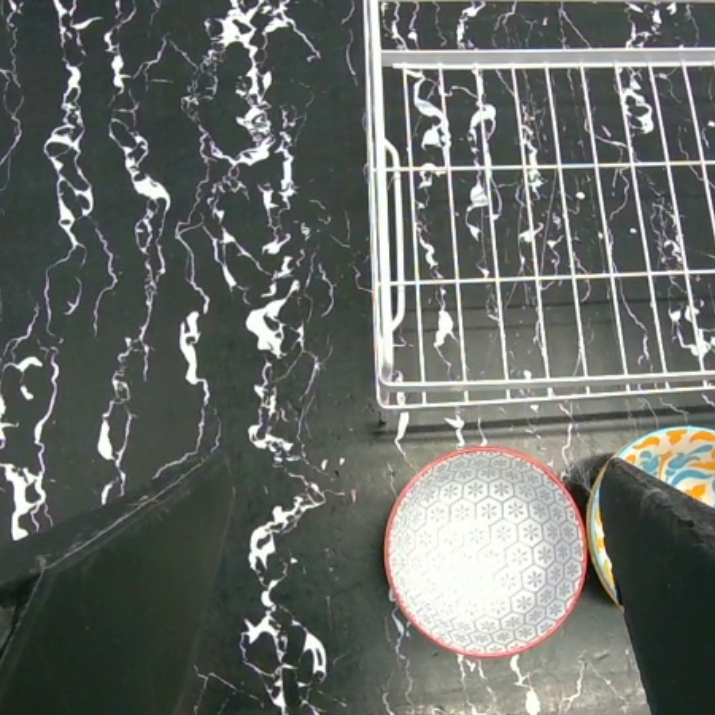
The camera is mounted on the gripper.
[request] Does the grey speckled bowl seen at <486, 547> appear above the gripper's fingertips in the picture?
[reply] no
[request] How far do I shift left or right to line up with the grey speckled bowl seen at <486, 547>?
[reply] right by 4.2 cm
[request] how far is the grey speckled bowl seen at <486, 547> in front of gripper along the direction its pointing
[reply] 9.1 cm
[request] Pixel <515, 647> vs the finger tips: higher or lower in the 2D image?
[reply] lower
